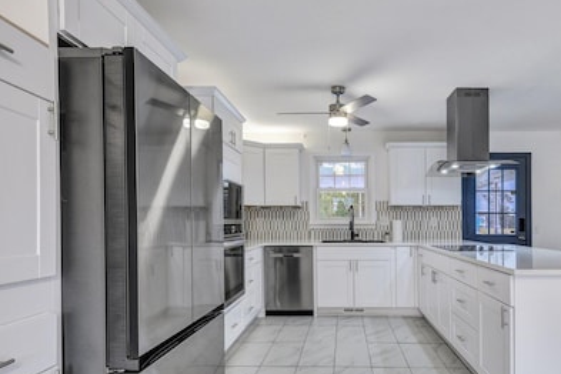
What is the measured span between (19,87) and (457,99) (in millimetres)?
3387

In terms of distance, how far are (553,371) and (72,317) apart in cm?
236

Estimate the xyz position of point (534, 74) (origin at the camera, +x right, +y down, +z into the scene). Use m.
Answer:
(2.27, -0.99, 3.19)

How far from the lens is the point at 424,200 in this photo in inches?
196

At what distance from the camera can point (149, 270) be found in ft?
4.85

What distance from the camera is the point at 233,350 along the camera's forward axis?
11.8 ft

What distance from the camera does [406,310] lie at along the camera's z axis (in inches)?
178

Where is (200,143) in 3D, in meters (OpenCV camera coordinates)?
(-0.39, -0.21, 2.04)

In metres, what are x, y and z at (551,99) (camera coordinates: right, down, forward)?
(2.90, -0.94, 3.78)

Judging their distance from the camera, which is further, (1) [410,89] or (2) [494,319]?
(1) [410,89]

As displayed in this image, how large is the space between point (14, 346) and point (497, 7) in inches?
110

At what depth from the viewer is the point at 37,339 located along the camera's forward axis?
50.5 inches

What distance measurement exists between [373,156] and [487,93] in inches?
82.3

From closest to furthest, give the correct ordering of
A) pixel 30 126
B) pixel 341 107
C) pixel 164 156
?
pixel 30 126 < pixel 164 156 < pixel 341 107

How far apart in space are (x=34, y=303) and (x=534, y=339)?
2.32 metres

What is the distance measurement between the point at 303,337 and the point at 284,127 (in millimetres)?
2882

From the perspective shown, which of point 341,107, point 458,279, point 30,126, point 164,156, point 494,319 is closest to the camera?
point 30,126

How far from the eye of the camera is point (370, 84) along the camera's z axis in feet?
11.8

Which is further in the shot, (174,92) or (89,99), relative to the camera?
(174,92)

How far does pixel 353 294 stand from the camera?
4.63 meters

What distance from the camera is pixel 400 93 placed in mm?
3822

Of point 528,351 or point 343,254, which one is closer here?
point 528,351

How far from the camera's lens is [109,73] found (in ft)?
4.83
